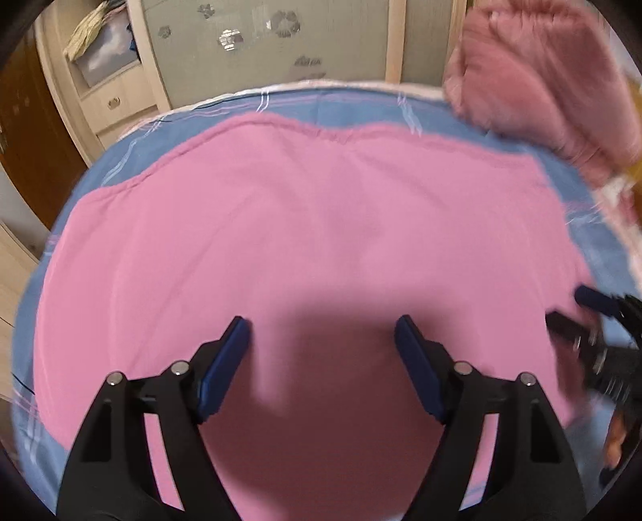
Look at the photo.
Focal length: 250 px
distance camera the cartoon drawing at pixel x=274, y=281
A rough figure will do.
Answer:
no cartoon drawing visible
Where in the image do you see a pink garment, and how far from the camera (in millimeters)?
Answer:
x=304, y=232, 138 millimeters
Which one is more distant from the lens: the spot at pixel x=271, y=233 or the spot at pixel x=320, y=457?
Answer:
the spot at pixel x=271, y=233
